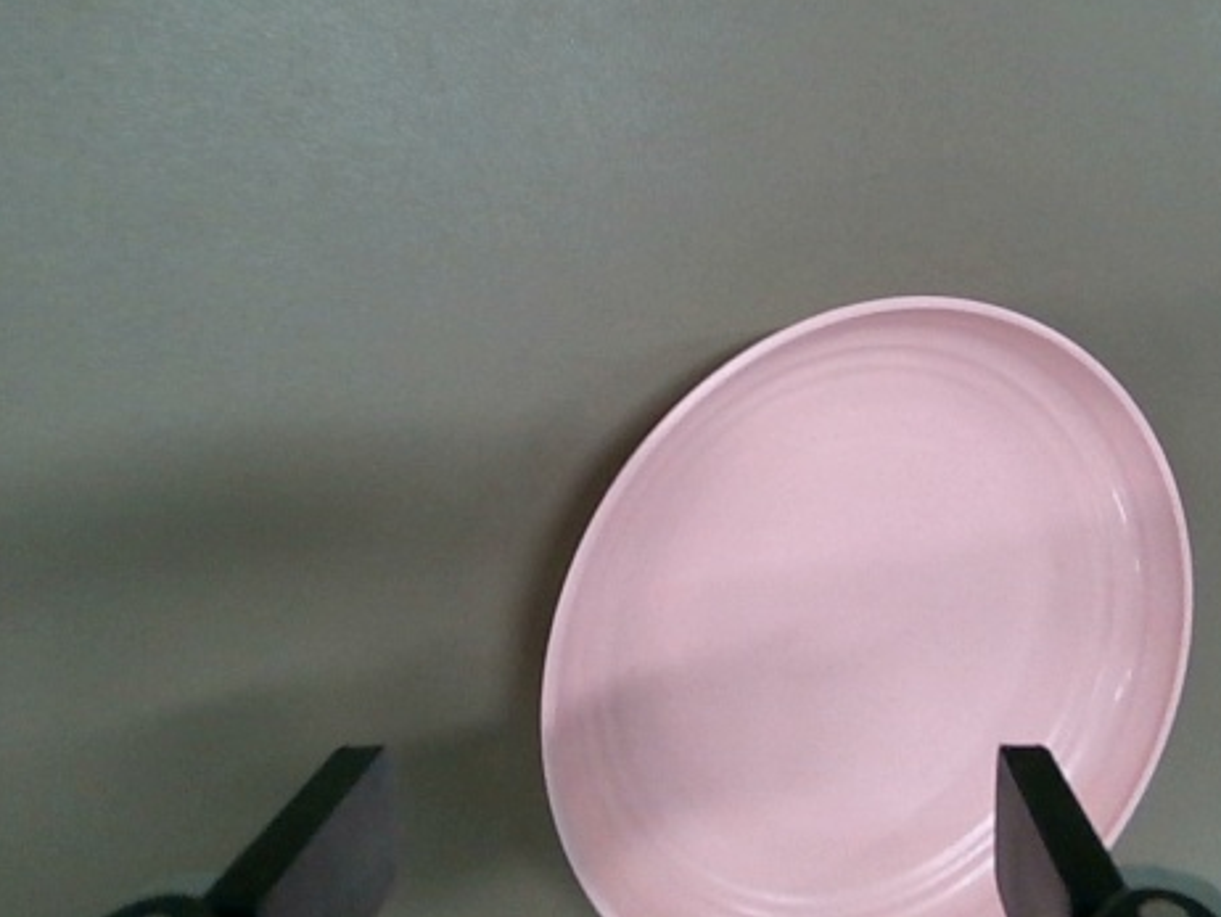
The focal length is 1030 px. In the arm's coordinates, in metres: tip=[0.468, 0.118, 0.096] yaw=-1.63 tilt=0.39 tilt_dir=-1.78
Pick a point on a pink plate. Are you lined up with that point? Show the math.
Pink plate: pixel (891, 556)
Spot straight below the gripper: (581, 597)
Error right in the picture ≈ 0.094 m
Error up in the picture ≈ -0.007 m (measured in the arm's xy plane; from this camera angle, the point appears above the landing spot)
Picture right, in the arm's axes = (cos(yaw), sin(yaw)) = (cos(-1.63), sin(-1.63)) = (-0.059, -0.998)
Picture up, in the arm's axes = (-sin(yaw), cos(yaw)) = (0.998, -0.059)
Move = error right × picture right + error up × picture up = 0.094 × (-0.059, -0.998) + (-0.007) × (0.998, -0.059) = (-0.013, -0.093) m
Goal = tip + move = (0.468, 0.118) + (-0.013, -0.093) = (0.455, 0.025) m
Distance to move = √((-0.013)² + (-0.093)²) = 0.094 m
Lined up (within 0.02 m)? 0.094 ≥ 0.02, so no
